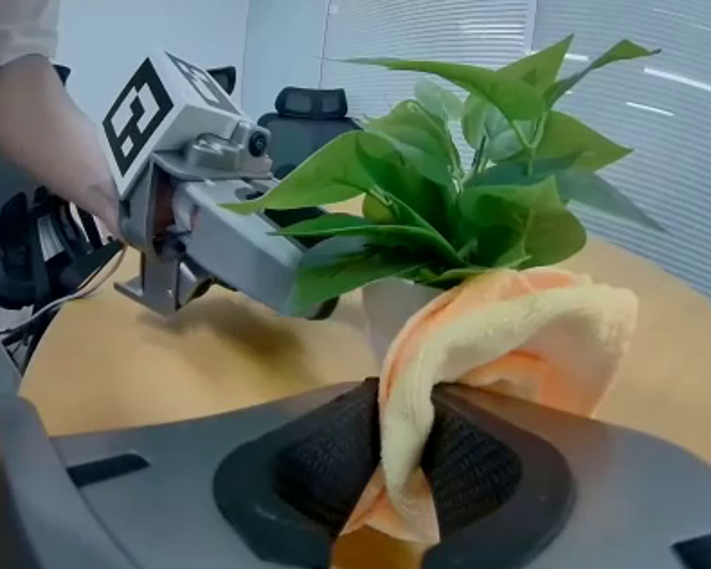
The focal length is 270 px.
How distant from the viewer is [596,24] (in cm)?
39.6

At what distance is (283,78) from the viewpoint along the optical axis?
4.705 feet

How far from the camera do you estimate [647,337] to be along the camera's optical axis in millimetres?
224

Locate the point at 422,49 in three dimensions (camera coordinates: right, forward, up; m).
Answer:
(0.237, 0.818, 0.927)

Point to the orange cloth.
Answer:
(521, 326)

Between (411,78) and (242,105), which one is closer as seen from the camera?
(411,78)

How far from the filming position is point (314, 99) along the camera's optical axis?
1.14 meters

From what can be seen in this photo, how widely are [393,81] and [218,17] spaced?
5.979ft

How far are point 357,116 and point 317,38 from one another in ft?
1.92

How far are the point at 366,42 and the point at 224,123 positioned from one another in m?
1.31

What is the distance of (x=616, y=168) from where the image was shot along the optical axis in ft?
1.80

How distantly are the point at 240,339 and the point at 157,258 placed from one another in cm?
10.4

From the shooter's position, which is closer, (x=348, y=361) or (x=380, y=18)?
(x=348, y=361)

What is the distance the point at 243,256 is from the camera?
5.06 inches

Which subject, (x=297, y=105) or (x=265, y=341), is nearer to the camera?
(x=265, y=341)

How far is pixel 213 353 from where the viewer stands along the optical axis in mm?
214

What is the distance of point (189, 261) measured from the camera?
0.551ft

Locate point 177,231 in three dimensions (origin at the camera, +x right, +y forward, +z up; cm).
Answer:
(-10.3, 14.5, 2.7)
